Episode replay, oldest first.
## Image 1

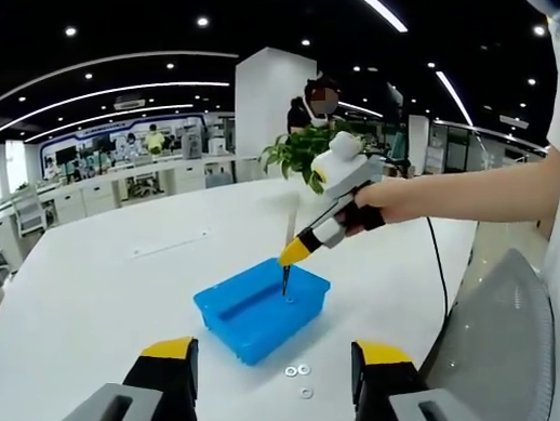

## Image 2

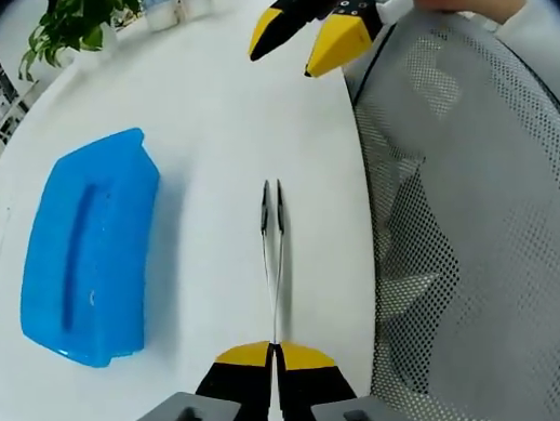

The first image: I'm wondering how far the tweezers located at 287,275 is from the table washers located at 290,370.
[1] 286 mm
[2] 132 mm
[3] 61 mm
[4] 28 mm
2
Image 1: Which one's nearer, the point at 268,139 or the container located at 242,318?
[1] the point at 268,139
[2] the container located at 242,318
2
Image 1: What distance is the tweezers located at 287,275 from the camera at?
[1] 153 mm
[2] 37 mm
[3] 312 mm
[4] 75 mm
3
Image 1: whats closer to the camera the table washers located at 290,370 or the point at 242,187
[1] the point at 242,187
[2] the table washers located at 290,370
2
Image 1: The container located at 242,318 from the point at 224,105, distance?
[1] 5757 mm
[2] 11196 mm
1
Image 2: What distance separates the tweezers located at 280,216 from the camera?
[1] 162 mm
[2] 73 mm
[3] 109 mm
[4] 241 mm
1
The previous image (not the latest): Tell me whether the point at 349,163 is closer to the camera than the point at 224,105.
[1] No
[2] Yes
2
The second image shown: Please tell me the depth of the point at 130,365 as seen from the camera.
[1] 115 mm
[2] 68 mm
1
